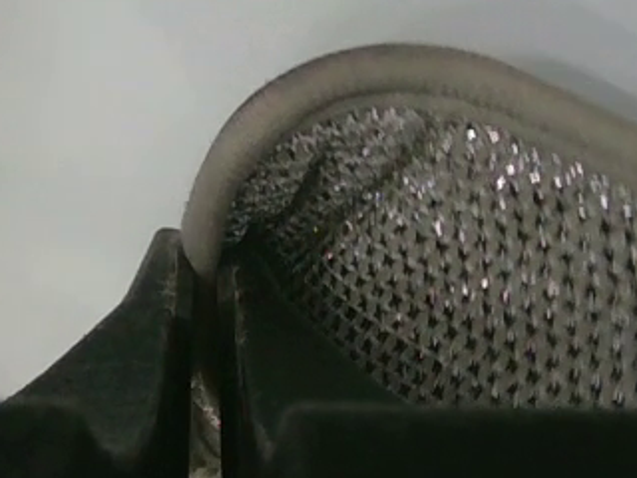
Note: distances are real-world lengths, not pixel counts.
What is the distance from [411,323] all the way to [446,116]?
0.032 m

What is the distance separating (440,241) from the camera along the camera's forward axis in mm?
131

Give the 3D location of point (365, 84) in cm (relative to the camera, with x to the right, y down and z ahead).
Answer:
(0.7, -2.3, 12.8)

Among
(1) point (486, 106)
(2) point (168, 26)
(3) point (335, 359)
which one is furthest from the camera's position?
(2) point (168, 26)

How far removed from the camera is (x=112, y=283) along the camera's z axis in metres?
0.176

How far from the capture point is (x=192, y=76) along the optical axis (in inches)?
6.11

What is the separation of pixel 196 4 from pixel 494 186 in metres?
0.063

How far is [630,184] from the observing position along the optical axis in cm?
11.8

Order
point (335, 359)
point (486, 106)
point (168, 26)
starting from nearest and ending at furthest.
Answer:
1. point (335, 359)
2. point (486, 106)
3. point (168, 26)

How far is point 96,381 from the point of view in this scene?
0.270 feet

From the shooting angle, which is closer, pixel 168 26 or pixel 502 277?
pixel 502 277

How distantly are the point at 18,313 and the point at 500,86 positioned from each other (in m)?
0.123

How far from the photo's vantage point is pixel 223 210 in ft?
0.437

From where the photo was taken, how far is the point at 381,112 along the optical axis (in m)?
0.129

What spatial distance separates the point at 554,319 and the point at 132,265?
83 mm

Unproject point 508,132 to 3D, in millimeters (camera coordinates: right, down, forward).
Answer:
(26, -15, 123)

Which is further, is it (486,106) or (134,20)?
(134,20)

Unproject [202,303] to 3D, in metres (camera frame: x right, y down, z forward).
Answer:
(-0.015, 0.008, 0.113)

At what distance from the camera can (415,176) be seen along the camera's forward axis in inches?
5.13

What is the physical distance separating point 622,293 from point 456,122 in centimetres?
3.2

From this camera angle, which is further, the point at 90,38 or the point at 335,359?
the point at 90,38

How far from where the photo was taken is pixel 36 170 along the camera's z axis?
0.180 m

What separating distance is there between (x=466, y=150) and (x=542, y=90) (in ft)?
0.043
